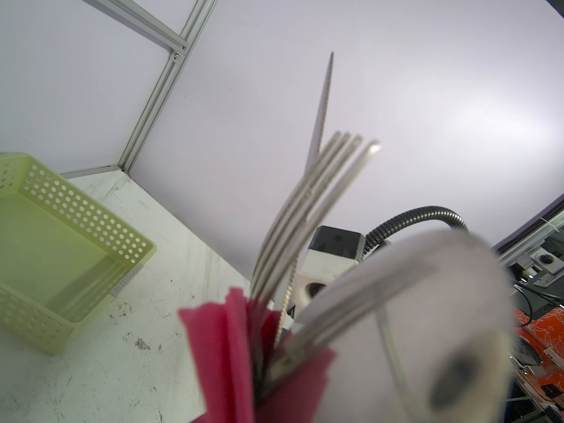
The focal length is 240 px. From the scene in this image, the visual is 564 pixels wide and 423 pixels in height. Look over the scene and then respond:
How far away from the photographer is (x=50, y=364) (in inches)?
12.11

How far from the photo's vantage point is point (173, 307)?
0.502m

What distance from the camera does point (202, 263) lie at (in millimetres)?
662

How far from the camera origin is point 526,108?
611 mm

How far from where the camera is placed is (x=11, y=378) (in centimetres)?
27.4

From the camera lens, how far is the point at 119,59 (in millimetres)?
497

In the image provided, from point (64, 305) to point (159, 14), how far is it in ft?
1.926

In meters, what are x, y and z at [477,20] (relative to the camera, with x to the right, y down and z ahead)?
(0.444, -0.407, 0.572)

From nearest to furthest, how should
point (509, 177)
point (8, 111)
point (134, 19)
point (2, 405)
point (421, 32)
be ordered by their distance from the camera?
1. point (2, 405)
2. point (8, 111)
3. point (134, 19)
4. point (421, 32)
5. point (509, 177)

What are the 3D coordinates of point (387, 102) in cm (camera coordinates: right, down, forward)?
(26.9, -26.4, 63.5)

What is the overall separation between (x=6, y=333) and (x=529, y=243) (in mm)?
1092

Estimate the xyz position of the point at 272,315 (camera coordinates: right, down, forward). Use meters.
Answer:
(-0.003, 0.030, 0.074)

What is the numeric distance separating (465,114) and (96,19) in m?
0.830

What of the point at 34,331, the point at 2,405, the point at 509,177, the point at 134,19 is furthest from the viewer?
the point at 509,177

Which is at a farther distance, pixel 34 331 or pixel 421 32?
pixel 421 32

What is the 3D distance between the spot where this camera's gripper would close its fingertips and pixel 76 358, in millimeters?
408

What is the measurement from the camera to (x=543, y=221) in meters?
0.663

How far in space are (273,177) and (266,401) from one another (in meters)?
0.673

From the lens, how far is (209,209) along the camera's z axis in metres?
0.771

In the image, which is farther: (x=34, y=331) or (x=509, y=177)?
(x=509, y=177)

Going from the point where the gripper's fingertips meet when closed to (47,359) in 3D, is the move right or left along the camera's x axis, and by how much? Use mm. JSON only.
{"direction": "left", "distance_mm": 317}

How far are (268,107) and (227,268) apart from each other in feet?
1.507

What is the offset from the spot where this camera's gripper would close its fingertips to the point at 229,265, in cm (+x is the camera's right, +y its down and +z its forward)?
(-16.1, 10.9, 64.8)

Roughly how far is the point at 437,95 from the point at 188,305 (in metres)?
0.769

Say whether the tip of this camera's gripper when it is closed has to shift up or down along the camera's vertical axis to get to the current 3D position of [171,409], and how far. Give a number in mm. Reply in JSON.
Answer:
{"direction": "down", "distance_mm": 247}

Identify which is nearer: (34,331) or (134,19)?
(34,331)

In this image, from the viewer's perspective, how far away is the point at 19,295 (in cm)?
27.0
